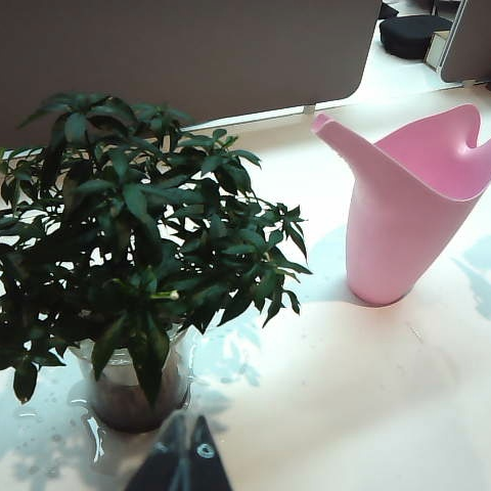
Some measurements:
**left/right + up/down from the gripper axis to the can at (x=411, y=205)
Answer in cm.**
right by 17 and down by 10

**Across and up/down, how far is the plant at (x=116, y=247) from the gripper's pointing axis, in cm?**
left by 5 and down by 3

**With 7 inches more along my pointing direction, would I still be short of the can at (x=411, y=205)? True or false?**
True.

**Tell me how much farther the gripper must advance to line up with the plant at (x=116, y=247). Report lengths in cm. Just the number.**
13

